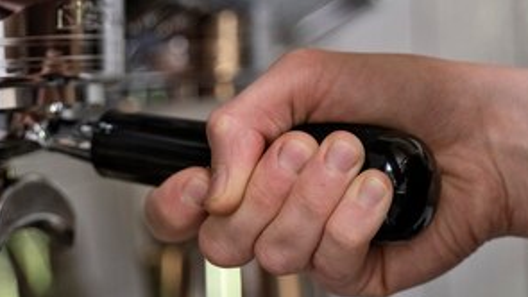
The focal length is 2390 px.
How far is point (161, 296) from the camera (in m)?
1.176
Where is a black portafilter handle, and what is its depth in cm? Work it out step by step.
Position in the image: (190, 147)
Endpoints: (93, 136), (437, 183)
Apparent size = sqrt((437 - 93)^2 + (183 - 136)^2) = 347 px
Actual size: about 12.5 cm
Depth = focal length * actual size / apparent size = 2390 * 12.5 / 347 = 86.1 cm
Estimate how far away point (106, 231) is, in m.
1.551
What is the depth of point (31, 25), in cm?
83.4
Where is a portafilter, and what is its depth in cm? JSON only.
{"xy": [61, 101], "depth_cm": 87.9}
